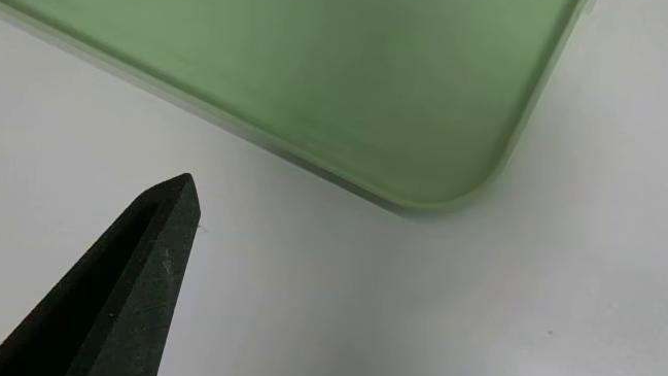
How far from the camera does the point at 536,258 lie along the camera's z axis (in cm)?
26.9

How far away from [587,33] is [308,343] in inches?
6.95

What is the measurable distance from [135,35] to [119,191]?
0.07m

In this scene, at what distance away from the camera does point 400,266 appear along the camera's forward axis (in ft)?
0.91

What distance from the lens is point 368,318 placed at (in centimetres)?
27.6

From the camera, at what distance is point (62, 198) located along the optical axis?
1.003 feet

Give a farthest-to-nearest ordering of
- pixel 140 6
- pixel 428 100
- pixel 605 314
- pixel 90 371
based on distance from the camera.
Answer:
pixel 140 6 > pixel 428 100 > pixel 605 314 > pixel 90 371

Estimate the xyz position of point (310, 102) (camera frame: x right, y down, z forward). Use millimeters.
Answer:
(-9, -36, 292)

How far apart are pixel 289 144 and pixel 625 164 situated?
0.14 meters

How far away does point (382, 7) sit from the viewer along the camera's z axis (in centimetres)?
29.4

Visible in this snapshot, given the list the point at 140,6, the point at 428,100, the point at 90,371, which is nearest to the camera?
the point at 90,371

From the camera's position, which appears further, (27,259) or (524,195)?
(27,259)

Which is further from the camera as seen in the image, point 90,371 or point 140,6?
point 140,6

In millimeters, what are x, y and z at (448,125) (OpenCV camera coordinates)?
(49, -26, 282)

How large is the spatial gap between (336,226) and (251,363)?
0.07 m

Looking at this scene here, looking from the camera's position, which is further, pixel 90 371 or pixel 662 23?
pixel 662 23

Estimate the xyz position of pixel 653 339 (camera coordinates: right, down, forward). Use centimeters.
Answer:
(12.9, 6.1, 25.6)

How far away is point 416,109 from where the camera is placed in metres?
0.28

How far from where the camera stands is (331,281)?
0.28 m

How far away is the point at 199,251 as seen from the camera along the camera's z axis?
292 millimetres

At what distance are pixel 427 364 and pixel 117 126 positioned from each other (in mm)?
170

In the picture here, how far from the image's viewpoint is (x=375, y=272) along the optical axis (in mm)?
278
